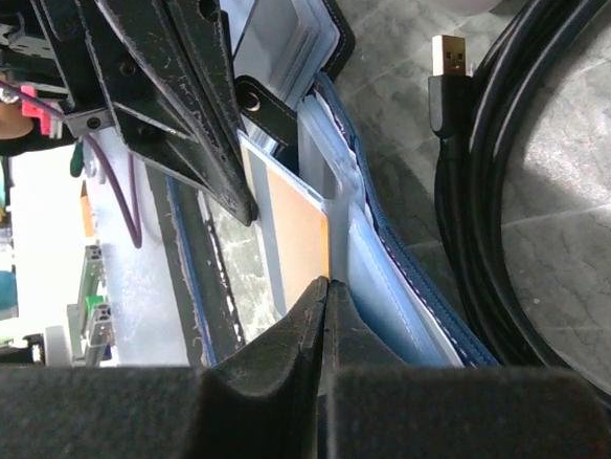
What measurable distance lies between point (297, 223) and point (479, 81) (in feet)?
0.25

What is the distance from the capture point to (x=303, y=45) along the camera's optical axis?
22.5cm

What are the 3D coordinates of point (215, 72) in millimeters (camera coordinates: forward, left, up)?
(174, 34, 59)

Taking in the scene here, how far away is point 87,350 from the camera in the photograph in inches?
37.64

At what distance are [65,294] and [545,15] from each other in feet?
9.54

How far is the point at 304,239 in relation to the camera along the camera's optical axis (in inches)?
5.72

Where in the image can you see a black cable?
[488, 194]

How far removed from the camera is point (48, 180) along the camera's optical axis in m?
2.92

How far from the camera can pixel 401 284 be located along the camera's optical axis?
0.13 meters

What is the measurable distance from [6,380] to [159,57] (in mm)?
156

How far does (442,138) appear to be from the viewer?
0.14 meters

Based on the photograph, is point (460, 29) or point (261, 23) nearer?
point (460, 29)

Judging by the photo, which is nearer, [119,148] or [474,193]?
[474,193]

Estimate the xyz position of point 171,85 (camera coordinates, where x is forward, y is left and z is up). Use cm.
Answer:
(17.0, 4.8, 5.2)

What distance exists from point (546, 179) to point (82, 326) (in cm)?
106.0

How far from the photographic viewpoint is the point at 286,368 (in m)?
0.08

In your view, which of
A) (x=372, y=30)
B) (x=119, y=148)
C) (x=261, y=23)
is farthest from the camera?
(x=119, y=148)

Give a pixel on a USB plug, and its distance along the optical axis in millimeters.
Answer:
[448,52], 140 millimeters

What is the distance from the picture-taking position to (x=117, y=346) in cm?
76.9

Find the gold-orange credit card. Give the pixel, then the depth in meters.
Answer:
(299,231), 0.147 meters
